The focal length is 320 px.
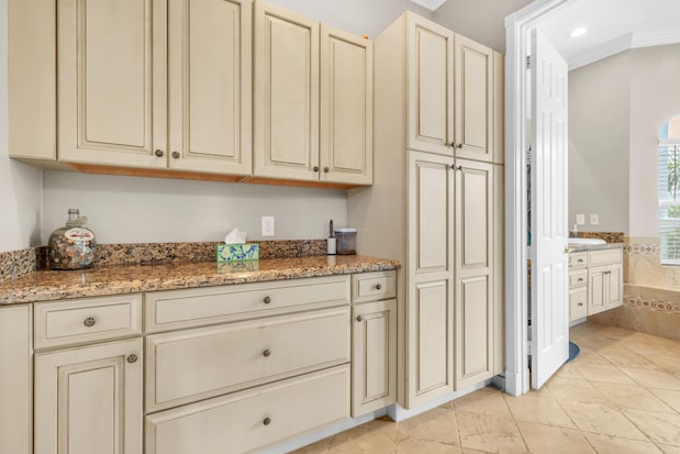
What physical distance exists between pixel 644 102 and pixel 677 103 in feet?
0.91

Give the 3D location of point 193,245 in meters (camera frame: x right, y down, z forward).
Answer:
(-0.82, 0.10, 1.78)

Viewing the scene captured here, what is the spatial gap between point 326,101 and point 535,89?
55.1 inches

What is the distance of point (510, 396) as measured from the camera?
209 cm

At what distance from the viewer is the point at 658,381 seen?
2.26 meters

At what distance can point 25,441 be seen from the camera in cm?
103

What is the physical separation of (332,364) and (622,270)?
3542 millimetres

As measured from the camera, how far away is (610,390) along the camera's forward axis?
2.15 meters

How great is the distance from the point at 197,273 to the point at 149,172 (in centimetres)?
63

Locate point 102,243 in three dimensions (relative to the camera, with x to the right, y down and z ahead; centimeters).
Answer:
(-119, 8, 160)

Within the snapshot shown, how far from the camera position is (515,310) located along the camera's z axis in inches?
82.2

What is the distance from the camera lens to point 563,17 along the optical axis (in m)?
3.00

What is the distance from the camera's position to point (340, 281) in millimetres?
1608

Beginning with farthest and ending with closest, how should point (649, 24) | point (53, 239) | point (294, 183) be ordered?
point (649, 24) → point (294, 183) → point (53, 239)

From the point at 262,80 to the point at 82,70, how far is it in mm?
749

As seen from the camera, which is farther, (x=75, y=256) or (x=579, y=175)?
(x=579, y=175)

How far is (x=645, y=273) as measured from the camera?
3360mm

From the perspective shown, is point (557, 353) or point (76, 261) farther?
point (557, 353)

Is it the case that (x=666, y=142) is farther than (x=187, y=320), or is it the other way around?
(x=666, y=142)

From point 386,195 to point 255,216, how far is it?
2.67 feet

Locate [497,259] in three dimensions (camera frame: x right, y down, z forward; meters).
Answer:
(1.04, 0.22, 2.11)

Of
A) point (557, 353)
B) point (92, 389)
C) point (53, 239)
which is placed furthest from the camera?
point (557, 353)

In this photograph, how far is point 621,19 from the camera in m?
3.07
